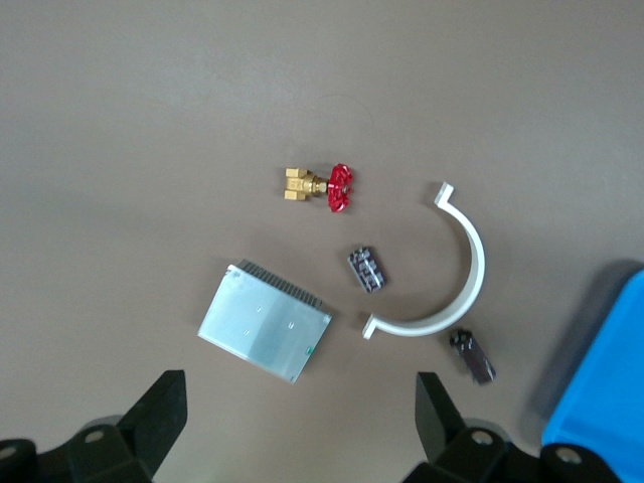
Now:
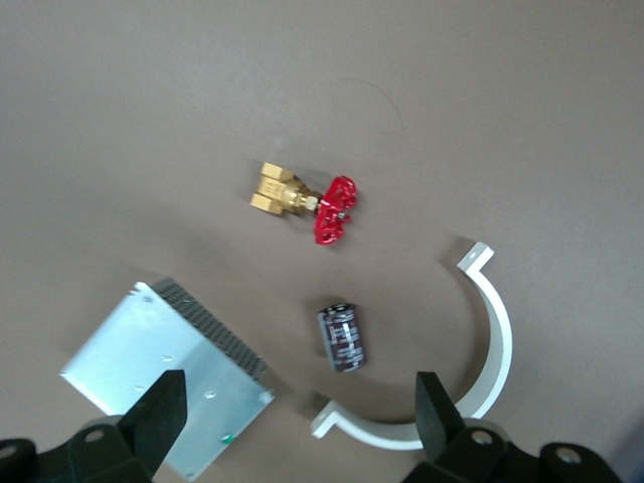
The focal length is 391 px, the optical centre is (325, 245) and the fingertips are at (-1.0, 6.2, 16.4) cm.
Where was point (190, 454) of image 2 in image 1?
[289, 365]
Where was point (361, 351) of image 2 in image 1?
[381, 275]
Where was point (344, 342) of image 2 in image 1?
[368, 271]
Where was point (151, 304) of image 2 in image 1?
[240, 277]
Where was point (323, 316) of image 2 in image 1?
[350, 258]
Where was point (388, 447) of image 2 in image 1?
[417, 334]
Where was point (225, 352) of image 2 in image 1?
[294, 296]
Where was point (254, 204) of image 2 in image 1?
[286, 197]
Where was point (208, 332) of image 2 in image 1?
[280, 287]
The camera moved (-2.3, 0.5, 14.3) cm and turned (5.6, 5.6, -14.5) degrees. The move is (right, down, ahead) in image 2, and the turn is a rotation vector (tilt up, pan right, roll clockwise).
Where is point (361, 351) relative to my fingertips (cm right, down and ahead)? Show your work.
In image 1: (381, 275)
Lens distortion: small
Without the rotation = (381, 275) rotated by (-5.6, -5.6, 14.5) degrees = (329, 321)
Shift in x = 329 − 361 = -32 px
Pixels from centre = 329 − 325 = 4 px
Depth = (focal length × move right − pixels from centre × move ahead) / shift = (391 × (-2.3) − 4 × 14.3) / (-32) = (-899.3 − 57.2) / (-32) = -956.5 / (-32) = 29.9 cm
Right of the camera = (x − centre x) × depth / focal length = (361 − 325) × 29.9 / 391 = 2.8 cm
Down from the camera = (y − centre y) × depth / focal length = (351 − 245) × 29.9 / 391 = 8.1 cm
Offset = (right, down, depth) − fingertips = (2.8, 8.1, 29.9) − (-1.0, 6.2, 16.4) = (3.8, 1.9, 13.5) cm
Between the fingers? no
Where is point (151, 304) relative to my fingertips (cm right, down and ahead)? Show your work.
In image 1: (240, 277)
Lens distortion: small
Without the rotation = (240, 277) rotated by (-5.6, -5.6, 14.5) degrees = (188, 289)
Shift in x = 188 − 151 = 37 px
Pixels from centre = 188 − 325 = -137 px
Depth = (focal length × move right − pixels from centre × move ahead) / shift = (391 × (-2.3) − (-137) × 14.3) / 37 = (-899.3 − (-1959.1)) / 37 = 1059.8 / 37 = 28.6 cm
Right of the camera = (x − centre x) × depth / focal length = (151 − 325) × 28.6 / 391 = -12.7 cm
Down from the camera = (y − centre y) × depth / focal length = (304 − 245) × 28.6 / 391 = 4.3 cm
Offset = (right, down, depth) − fingertips = (-12.7, 4.3, 28.6) − (-1.0, 6.2, 16.4) = (-11.7, -1.9, 12.2) cm
Between the fingers? no
